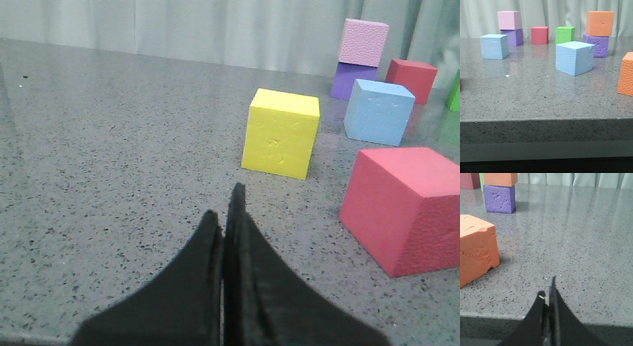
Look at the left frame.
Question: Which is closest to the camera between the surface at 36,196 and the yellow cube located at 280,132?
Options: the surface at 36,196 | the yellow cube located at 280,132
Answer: the surface at 36,196

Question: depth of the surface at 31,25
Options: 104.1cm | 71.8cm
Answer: 71.8cm

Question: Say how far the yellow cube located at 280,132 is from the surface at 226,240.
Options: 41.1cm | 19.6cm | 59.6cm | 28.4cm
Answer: 19.6cm

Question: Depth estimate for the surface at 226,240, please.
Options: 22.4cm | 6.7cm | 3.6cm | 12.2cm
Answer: 12.2cm

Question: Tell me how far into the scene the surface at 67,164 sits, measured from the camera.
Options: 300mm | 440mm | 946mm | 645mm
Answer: 300mm

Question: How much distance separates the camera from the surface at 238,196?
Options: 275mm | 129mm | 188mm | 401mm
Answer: 129mm

